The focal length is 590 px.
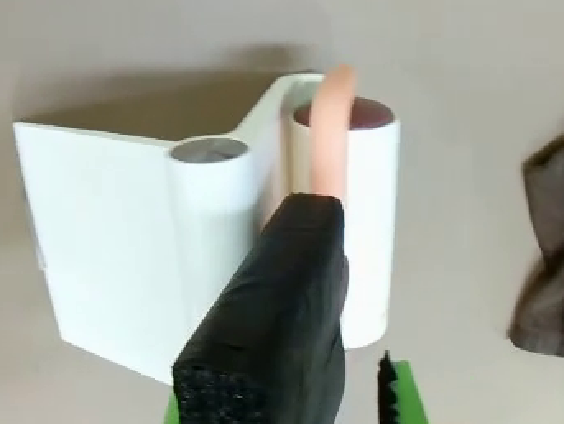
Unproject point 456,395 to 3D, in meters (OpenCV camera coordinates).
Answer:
(0.128, 0.132, 0.406)

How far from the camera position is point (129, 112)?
9.26 inches

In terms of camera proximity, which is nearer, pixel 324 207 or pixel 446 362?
pixel 324 207

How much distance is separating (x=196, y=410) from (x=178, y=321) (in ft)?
0.329

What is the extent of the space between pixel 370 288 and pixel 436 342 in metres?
0.155

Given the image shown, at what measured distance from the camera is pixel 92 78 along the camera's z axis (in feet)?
0.733

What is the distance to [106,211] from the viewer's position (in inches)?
8.12

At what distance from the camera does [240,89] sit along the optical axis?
0.252 meters

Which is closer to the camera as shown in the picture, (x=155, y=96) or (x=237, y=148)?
(x=237, y=148)

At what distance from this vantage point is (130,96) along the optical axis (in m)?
0.233

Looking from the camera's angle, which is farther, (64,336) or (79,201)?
(64,336)

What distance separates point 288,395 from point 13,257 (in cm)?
16.8

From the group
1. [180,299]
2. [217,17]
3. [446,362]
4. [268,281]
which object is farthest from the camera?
[446,362]

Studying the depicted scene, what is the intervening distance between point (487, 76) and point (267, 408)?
0.258m

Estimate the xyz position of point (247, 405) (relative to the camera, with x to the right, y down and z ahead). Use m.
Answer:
(-0.006, 0.035, 0.105)

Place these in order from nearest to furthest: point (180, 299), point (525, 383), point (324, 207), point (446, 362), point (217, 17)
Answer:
point (324, 207)
point (180, 299)
point (217, 17)
point (446, 362)
point (525, 383)

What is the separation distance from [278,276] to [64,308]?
0.151 meters

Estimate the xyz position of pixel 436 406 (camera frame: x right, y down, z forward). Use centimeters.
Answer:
(11.2, 13.9, 40.1)

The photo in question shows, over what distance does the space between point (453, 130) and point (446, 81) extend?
2.9 cm

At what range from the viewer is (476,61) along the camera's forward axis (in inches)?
11.80

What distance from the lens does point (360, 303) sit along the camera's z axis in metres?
0.241

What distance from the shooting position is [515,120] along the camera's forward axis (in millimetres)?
328

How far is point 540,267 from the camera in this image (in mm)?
390
